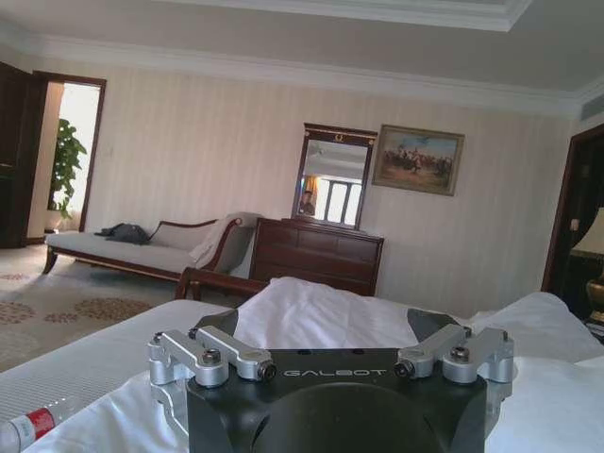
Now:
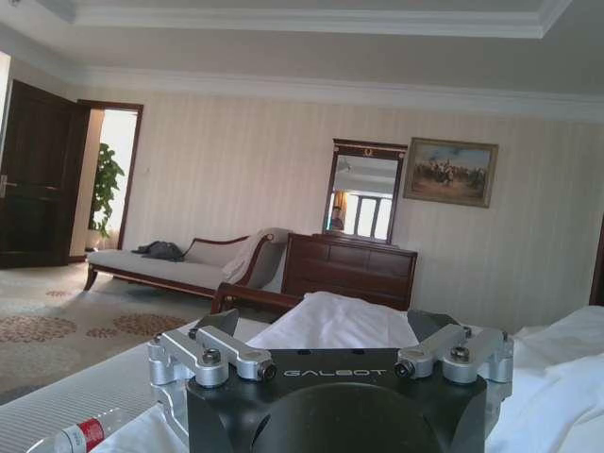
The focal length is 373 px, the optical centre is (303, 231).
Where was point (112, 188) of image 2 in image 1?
[74, 167]
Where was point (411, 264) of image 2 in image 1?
[378, 250]
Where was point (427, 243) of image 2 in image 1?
[393, 229]
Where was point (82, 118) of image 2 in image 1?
[39, 91]
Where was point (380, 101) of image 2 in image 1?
[352, 87]
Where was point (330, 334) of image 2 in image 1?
[292, 320]
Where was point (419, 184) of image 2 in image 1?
[388, 171]
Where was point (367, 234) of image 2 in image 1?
[337, 220]
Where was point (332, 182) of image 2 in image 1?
[302, 167]
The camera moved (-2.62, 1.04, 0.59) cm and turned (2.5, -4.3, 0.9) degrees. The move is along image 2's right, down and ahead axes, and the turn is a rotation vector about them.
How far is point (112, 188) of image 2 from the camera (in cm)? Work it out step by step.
In image 1: (74, 167)
Lens distortion: small
Corrected for the turn = (74, 167) rotated by (-2.5, 4.3, -0.9) degrees = (111, 189)
Disparity in x = 111 - 112 = -1 px, too small to triangulate
Depth ≈ 482.9 cm
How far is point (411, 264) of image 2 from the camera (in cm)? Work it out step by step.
In image 1: (378, 250)
Lens distortion: small
Corrected for the turn = (378, 250) rotated by (-2.5, 4.3, -0.9) degrees = (408, 265)
Disparity in x = 408 - 411 = -3 px, too small to triangulate
Depth ≈ 321.0 cm
